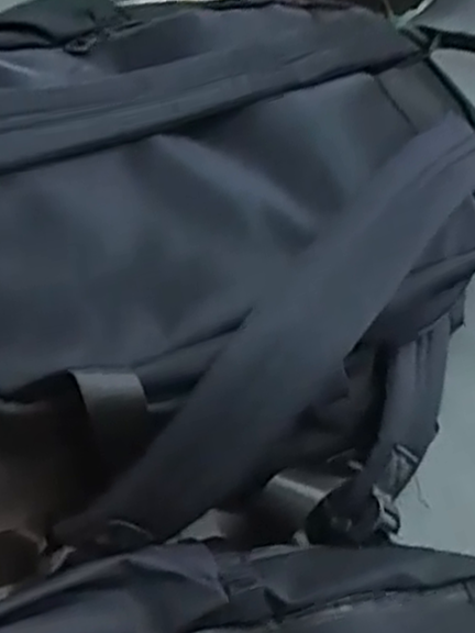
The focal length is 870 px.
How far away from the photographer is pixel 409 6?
729mm

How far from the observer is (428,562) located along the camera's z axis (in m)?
0.407

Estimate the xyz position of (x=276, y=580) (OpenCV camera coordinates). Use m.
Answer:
(0.018, 0.121, 0.395)

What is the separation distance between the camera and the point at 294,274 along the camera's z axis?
1.344 feet

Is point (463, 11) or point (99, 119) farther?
point (463, 11)

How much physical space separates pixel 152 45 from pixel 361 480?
30.3 centimetres

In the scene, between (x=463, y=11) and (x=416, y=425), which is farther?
(x=463, y=11)

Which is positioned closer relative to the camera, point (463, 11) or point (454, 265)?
point (454, 265)

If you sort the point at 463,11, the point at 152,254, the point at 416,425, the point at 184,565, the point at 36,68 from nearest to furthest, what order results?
the point at 184,565
the point at 152,254
the point at 416,425
the point at 36,68
the point at 463,11

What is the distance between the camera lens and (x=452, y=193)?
45.5cm

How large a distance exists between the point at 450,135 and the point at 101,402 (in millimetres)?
262

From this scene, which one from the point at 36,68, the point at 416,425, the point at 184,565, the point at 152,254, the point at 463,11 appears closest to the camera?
the point at 184,565

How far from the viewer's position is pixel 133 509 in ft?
1.283

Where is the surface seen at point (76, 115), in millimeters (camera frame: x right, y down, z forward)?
(-86, -107, 467)

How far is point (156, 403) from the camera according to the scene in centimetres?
37.9

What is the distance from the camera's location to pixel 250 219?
0.439 meters

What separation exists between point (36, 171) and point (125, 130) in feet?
0.195

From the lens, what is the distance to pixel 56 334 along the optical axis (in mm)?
384

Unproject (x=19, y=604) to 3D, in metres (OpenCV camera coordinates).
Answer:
(-0.088, 0.117, 0.349)

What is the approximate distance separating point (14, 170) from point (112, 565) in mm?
205

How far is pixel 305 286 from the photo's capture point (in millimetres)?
405

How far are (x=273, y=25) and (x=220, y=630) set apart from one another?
0.383 metres

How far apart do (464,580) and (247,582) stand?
102 mm
